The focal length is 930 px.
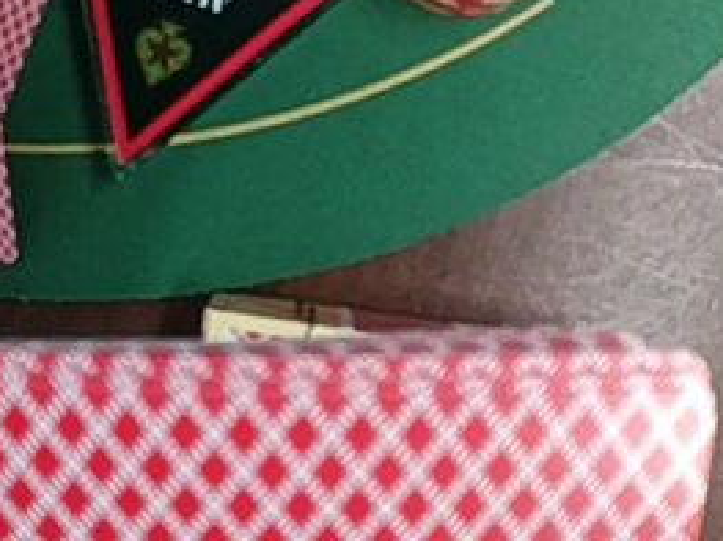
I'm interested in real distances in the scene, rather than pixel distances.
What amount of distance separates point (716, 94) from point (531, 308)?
0.225 feet

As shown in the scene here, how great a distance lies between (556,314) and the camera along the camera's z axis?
0.220 meters

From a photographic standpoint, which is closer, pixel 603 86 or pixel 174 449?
pixel 174 449

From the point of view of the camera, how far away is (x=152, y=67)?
0.190m

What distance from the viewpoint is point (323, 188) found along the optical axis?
0.208 m

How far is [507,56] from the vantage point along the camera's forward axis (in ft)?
0.671

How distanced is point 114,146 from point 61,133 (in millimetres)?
18

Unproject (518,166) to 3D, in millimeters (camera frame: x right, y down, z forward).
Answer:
(36, -24, 210)

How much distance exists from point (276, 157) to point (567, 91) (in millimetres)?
69

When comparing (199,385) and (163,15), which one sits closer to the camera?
(199,385)

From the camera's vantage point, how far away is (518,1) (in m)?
0.202

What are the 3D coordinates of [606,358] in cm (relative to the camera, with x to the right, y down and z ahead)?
(1.7, 0.6, 6.2)

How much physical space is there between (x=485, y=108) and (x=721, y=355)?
0.089 metres

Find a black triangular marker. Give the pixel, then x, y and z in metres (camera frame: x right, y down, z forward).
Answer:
(185, 9), at (-0.037, -0.055, 0.188)

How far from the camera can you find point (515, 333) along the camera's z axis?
2.54 inches

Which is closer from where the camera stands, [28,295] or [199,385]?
[199,385]

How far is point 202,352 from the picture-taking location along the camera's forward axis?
60 millimetres

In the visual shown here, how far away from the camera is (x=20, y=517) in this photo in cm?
6.0
